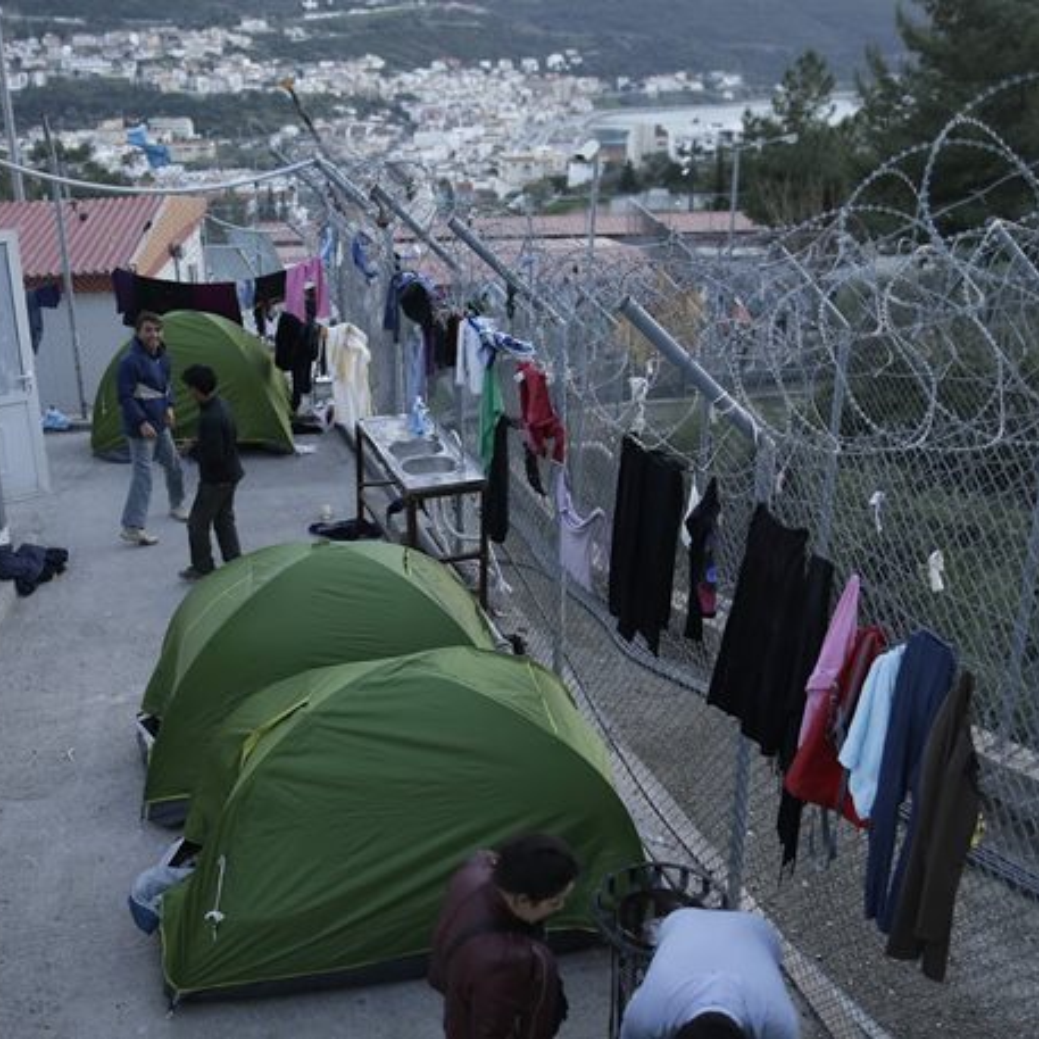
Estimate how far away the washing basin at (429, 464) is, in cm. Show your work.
Endpoints: (401, 465), (456, 462)
Real size: about 37.8 cm
Size in the image = sqrt((456 - 401)^2 + (465 - 462)^2) = 55 px
Focal length: about 1220 px
Distance = focal length * real size / size in the image = 1220 * 37.8 / 55 = 838.5 cm
